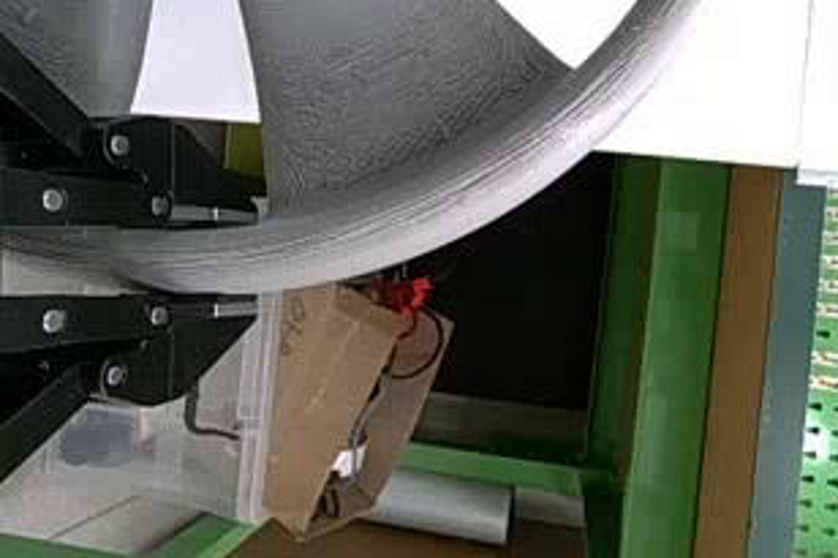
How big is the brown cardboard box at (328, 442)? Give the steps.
True span ≈ 29.9 cm
Opposite edges: (300, 538), (371, 304)
Apparent span = √((371 - 300)² + (538 - 304)²) = 245 px
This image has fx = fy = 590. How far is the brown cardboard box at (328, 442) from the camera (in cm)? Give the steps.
Distance from the camera = focal length × true span / apparent span = 590 × 29.9 / 245 = 72.0 cm
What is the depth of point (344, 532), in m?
1.16
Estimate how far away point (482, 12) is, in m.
0.14
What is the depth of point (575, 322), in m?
1.31
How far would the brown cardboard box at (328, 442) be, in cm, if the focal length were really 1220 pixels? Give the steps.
Distance from the camera = focal length × true span / apparent span = 1220 × 29.9 / 245 = 148.9 cm
